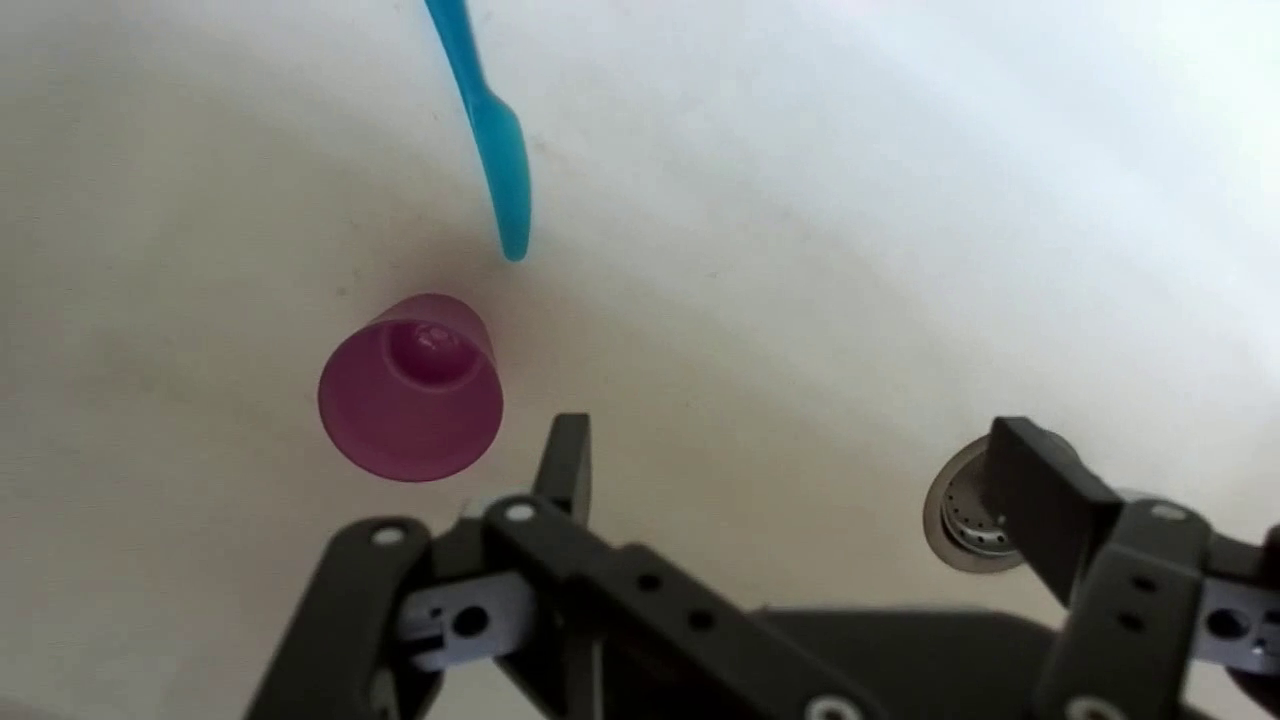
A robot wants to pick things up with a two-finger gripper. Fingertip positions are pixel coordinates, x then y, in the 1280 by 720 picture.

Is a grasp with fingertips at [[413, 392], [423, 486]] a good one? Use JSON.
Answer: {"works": true}

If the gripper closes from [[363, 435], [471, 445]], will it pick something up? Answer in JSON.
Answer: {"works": false, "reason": "too_narrow"}

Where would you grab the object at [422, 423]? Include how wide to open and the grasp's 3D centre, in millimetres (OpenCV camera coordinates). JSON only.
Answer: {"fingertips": [[321, 355], [510, 422]], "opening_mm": 90, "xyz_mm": [-105, 13, 341]}

